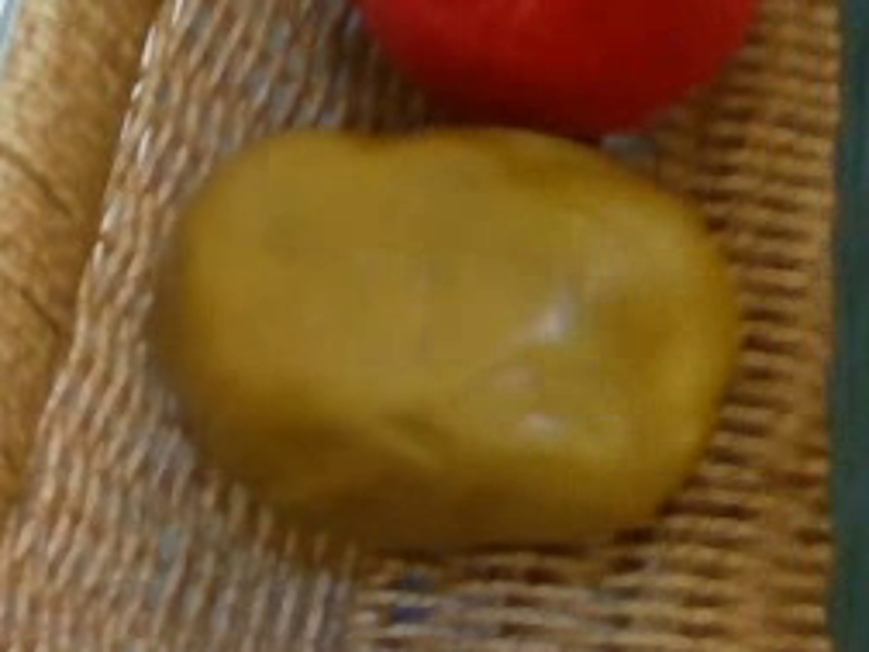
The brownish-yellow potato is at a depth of 29.8 centimetres.
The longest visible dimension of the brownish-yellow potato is 8.7 centimetres.
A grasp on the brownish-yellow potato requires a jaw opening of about 6.2 centimetres.
